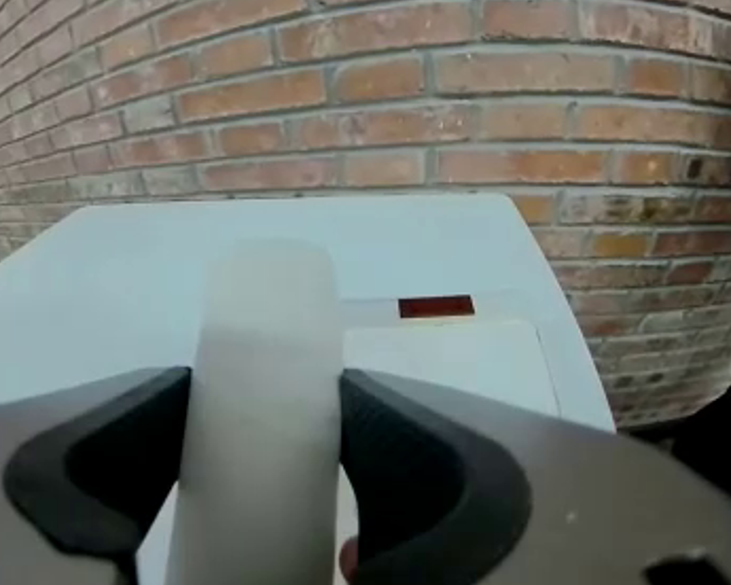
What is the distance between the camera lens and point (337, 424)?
100 millimetres

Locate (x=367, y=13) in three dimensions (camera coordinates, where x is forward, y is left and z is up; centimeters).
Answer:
(28.1, -2.2, 30.6)

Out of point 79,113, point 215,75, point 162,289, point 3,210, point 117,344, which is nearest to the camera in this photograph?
point 117,344

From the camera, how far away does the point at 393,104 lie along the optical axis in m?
0.353

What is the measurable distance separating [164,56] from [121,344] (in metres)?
0.397

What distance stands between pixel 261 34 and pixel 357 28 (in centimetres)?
12.1

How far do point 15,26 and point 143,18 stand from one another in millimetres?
362

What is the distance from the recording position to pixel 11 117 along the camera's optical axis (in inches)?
14.05

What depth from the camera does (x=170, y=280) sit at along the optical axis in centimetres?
30.7

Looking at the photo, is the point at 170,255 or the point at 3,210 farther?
the point at 3,210

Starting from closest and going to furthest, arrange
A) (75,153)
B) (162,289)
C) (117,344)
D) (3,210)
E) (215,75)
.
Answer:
(117,344) < (162,289) < (215,75) < (75,153) < (3,210)

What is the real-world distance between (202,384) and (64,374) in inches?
9.62

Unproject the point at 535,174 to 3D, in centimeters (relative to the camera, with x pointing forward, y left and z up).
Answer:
(39.6, -22.7, 14.0)

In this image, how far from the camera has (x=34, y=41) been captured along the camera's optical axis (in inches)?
10.10

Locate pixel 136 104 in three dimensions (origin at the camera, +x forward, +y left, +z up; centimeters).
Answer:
(35.5, 34.9, 28.8)

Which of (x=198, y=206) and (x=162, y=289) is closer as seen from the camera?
(x=162, y=289)

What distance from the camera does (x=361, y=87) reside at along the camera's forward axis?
1.116 feet

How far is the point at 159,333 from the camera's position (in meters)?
0.250

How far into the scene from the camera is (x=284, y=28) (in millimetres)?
292

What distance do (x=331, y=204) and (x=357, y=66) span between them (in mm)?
184

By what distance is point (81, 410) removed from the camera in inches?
1.93

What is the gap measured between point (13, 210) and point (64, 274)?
2.215ft

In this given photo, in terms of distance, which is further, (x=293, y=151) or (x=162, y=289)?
(x=293, y=151)
